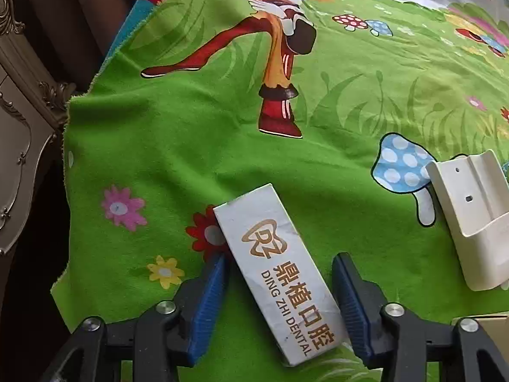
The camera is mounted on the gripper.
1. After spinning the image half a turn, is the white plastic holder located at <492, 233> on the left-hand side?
yes
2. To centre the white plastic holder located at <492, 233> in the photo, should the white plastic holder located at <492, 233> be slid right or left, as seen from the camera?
left
